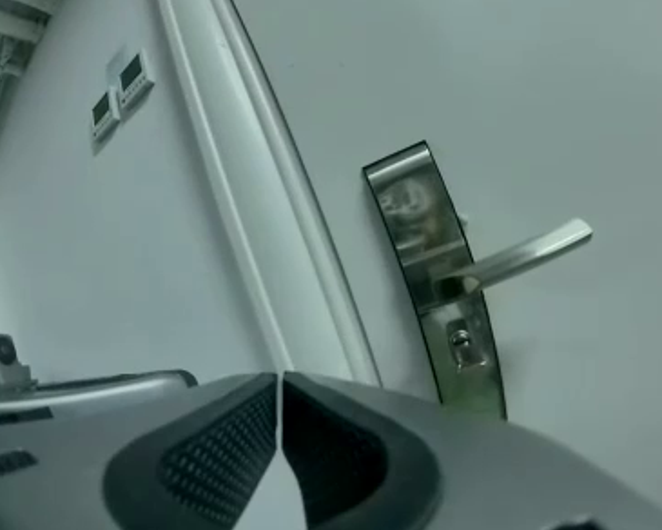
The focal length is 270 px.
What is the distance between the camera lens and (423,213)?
0.26m

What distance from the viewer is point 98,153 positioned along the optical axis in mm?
396

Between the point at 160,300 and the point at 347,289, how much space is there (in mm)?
305

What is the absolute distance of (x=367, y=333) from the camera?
304 mm

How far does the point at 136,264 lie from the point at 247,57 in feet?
1.22

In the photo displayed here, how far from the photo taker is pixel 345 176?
281 millimetres

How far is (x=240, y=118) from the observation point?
11.40 inches

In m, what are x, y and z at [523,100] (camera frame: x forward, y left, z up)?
(0.221, -0.194, 0.152)

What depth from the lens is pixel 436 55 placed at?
0.23 metres

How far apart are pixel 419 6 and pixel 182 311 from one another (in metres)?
0.51

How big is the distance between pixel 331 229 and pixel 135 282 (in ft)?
1.20

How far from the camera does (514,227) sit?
24.6cm

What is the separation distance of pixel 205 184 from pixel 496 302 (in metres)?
0.37

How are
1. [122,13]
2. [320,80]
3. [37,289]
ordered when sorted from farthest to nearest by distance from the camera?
[37,289] > [122,13] > [320,80]

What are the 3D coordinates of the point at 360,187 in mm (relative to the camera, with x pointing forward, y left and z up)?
(279, -31, 79)

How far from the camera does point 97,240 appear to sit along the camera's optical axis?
16.81 inches

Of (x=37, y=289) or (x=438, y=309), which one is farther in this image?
(x=37, y=289)

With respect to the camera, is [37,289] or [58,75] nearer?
[58,75]

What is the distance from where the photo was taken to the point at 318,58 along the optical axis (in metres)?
0.26

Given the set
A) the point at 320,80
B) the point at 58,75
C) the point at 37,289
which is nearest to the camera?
the point at 320,80

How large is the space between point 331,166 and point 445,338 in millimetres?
213

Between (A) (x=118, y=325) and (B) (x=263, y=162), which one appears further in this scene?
(A) (x=118, y=325)

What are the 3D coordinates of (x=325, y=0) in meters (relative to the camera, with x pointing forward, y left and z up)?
(0.246, -0.007, 0.312)
